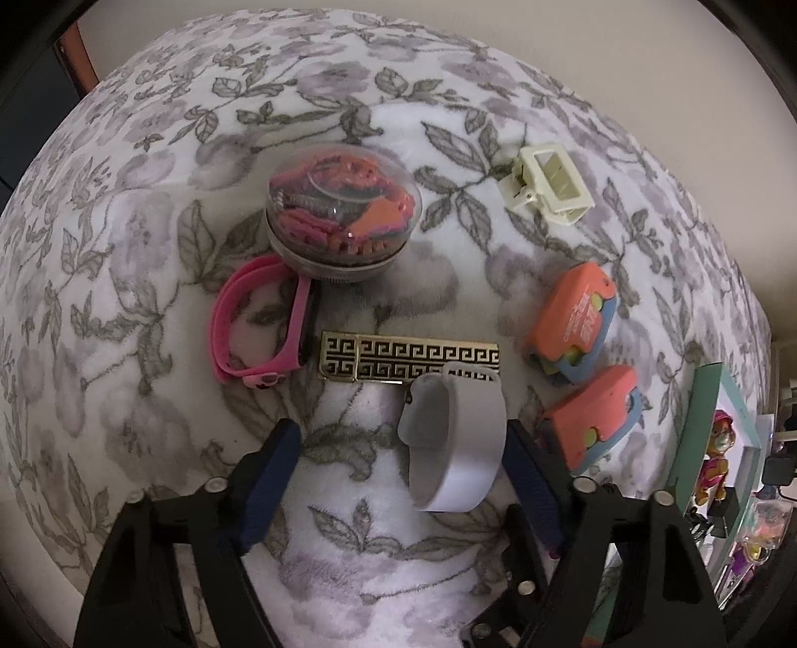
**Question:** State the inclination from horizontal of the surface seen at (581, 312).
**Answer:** 1°.

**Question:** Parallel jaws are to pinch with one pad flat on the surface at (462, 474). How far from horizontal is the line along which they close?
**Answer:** 75°.

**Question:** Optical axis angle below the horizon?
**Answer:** 75°.

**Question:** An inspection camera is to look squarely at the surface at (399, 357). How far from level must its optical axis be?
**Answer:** 89°.

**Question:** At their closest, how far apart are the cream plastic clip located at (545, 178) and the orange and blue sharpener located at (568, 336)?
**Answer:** 3 cm.

